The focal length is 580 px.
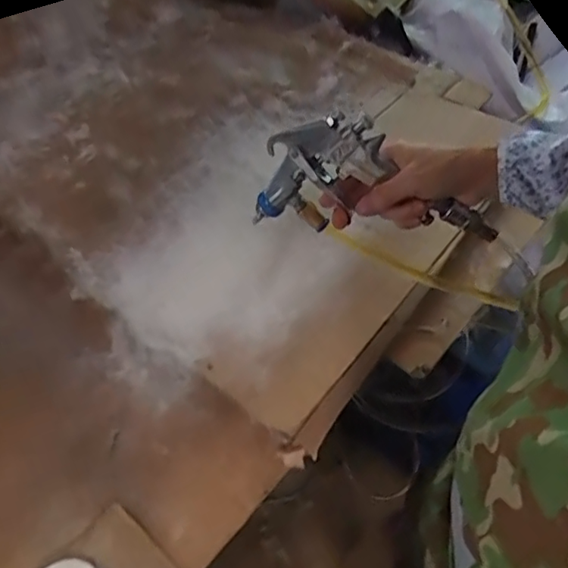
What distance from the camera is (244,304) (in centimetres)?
61.6

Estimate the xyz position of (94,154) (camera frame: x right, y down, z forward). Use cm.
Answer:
(-23.5, -16.1, 71.9)

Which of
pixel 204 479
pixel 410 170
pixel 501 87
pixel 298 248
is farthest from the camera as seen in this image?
pixel 501 87

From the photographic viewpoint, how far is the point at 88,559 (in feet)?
1.59

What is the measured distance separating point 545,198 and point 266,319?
0.29m

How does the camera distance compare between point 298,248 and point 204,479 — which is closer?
point 204,479

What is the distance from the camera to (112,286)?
614mm

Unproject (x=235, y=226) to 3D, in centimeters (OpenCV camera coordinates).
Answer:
(-5.7, -6.8, 67.8)

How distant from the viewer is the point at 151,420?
0.57m

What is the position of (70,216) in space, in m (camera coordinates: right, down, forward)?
(-0.243, -0.076, 0.659)

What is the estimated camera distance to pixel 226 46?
1.03 meters

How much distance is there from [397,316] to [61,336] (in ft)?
1.20

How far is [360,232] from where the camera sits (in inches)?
25.95

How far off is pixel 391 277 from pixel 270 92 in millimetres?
382

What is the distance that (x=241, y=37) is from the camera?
3.590ft

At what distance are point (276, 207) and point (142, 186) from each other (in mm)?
254

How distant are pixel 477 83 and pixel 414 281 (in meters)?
0.44

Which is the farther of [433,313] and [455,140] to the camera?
[455,140]

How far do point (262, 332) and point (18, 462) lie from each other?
0.851 feet

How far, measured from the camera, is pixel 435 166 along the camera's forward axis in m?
0.48

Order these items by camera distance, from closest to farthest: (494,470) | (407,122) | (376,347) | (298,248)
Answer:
(494,470)
(376,347)
(298,248)
(407,122)

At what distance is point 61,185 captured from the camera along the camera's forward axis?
0.69 metres
